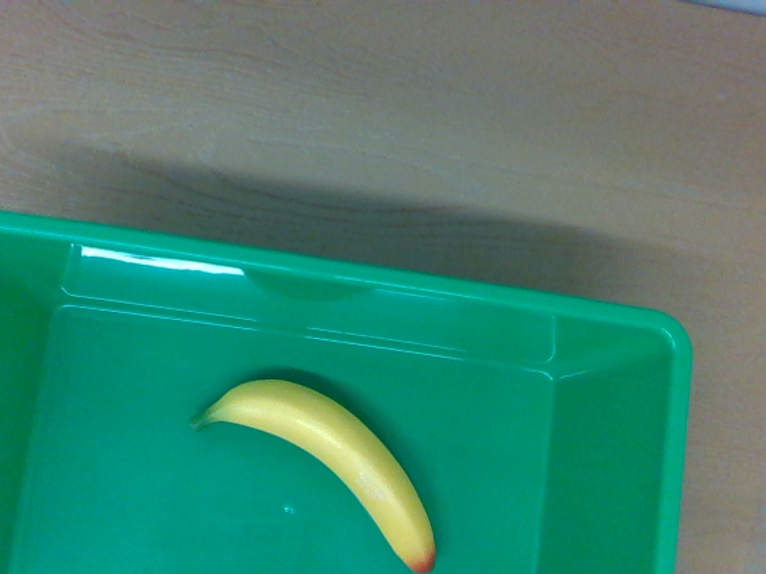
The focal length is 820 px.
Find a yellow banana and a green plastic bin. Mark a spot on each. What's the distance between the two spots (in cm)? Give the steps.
Yellow banana: pixel (289, 411), depth ≈ 51.9 cm
Green plastic bin: pixel (66, 493), depth ≈ 53.6 cm
Difference in the image plane ≈ 15.5 cm
Depth difference = 53.6 − 51.9 = 1.7 cm
Distance = √(difference in the image plane² + depth difference²) = √(15.5² + 1.7²) = 15.6 cm
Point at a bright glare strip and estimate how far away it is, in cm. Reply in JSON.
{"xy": [172, 264], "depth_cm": 44.7}
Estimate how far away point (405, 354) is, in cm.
56.4
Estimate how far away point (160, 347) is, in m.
0.550
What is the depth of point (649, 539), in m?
0.443
